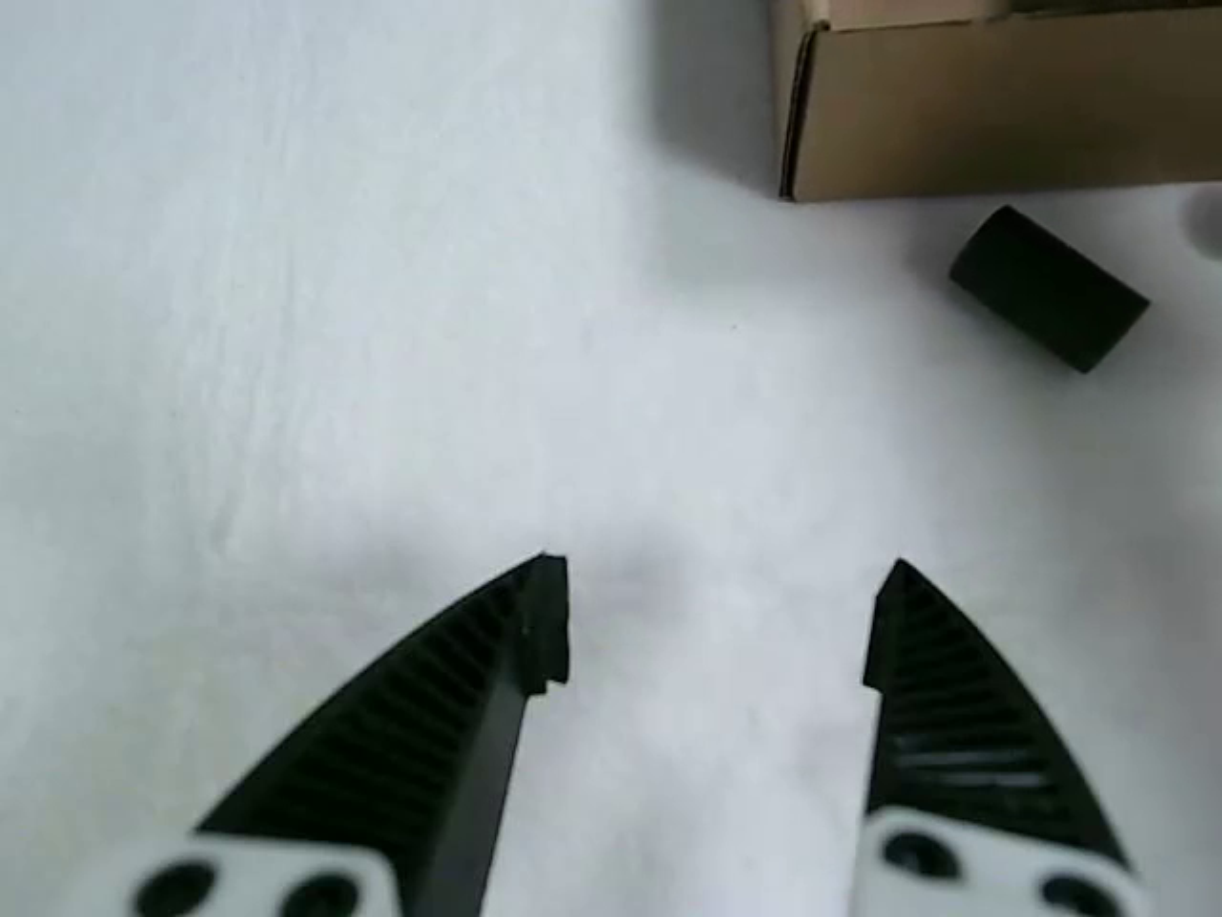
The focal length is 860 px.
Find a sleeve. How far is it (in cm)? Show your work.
Position in the image: (1051, 287)
Edge pixels: (971, 238), (1120, 341)
Apparent size = √((1120 − 971)² + (341 − 238)²) = 181 px
Actual size ≈ 3.6 cm
Distance from the camera = focal length × actual size ÷ apparent size = 860 × 3.6 ÷ 181 = 17.1 cm
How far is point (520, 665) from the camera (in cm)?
11.6
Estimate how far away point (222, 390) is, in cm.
20.1
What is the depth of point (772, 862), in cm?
15.8
